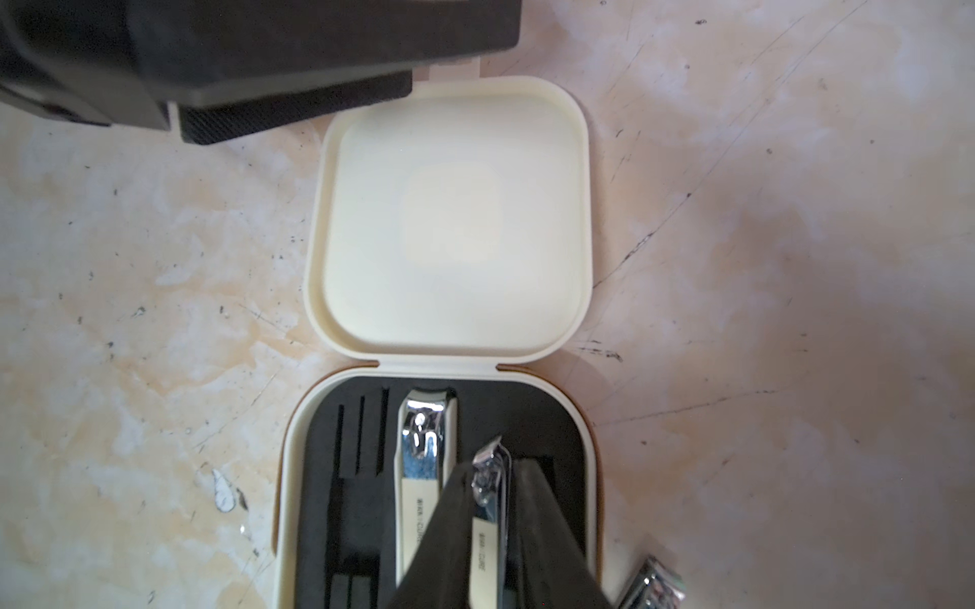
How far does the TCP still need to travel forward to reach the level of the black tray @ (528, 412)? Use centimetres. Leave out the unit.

2.8

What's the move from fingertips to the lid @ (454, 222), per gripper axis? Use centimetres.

left 1.5 / up 5.3 / forward 7.4

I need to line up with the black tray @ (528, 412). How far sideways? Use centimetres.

right 1.3

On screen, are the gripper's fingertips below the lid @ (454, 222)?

yes

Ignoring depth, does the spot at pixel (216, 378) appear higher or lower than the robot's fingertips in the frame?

higher

